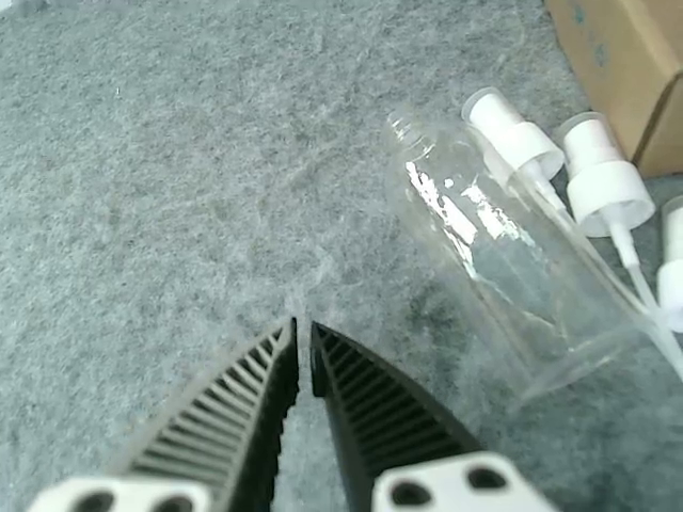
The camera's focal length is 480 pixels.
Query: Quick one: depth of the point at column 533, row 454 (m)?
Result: approximately 0.148 meters
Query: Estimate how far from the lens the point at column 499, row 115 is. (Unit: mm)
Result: approximately 186 millimeters
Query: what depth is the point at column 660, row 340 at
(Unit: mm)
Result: approximately 149 millimeters
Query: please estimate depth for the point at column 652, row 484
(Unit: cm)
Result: approximately 13.7 centimeters
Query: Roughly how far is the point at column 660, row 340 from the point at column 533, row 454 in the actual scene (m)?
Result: approximately 0.053 meters
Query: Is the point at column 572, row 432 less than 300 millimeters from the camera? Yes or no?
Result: yes
